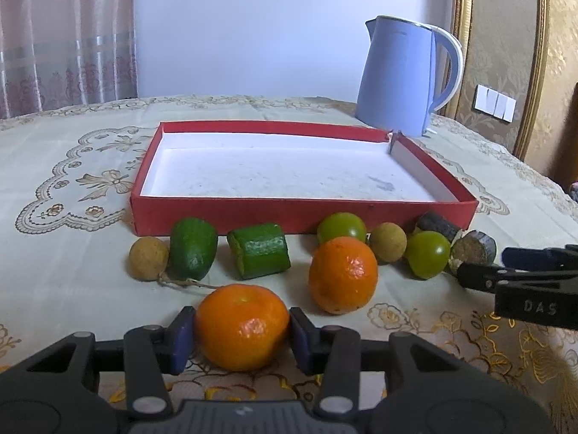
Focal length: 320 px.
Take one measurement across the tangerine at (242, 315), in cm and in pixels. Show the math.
True span: about 3.9 cm
Edge pixels: (238, 371), (245, 284)
Apparent span = sqrt((245 - 238)^2 + (371 - 284)^2) = 87 px
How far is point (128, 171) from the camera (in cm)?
32.3
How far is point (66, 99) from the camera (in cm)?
90.9
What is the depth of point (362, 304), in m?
0.168
